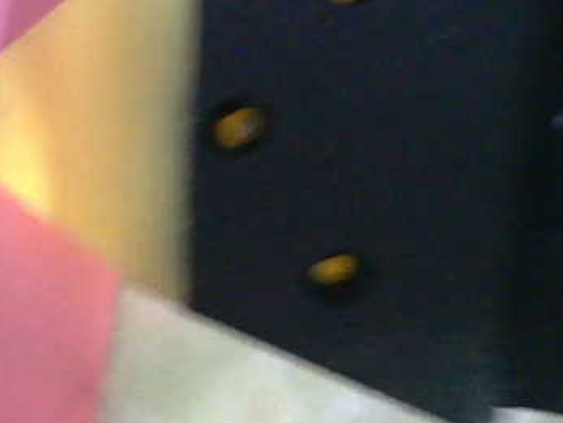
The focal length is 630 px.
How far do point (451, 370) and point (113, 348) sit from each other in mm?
59

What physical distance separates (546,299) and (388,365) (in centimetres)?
1.7

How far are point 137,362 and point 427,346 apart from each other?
0.059m

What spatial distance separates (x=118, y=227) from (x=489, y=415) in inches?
1.61

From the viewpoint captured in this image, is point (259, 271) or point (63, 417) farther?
point (63, 417)

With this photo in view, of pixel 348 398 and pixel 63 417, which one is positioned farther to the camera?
pixel 348 398

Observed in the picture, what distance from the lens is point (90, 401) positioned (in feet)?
0.320

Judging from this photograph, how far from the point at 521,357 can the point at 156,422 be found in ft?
0.216

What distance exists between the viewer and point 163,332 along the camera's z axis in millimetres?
108

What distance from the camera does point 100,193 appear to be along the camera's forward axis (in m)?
0.064

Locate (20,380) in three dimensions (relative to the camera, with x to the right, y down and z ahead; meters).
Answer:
(-0.039, 0.025, 0.088)

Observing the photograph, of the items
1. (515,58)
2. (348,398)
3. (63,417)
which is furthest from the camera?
(348,398)

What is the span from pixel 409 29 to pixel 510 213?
0.018 m

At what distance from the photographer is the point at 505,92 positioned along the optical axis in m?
0.057

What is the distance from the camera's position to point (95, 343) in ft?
0.321

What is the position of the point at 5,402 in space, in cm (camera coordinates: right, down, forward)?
(-4.0, 2.8, 8.7)

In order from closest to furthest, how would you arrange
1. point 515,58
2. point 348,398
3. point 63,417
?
point 515,58, point 63,417, point 348,398

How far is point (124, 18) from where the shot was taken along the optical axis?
0.196 feet

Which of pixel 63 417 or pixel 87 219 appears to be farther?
pixel 63 417

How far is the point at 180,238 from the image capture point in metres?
0.061

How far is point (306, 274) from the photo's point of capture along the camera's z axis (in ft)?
0.200

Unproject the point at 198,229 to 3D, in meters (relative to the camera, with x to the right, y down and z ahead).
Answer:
(-0.008, 0.002, 0.061)

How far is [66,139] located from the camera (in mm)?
68
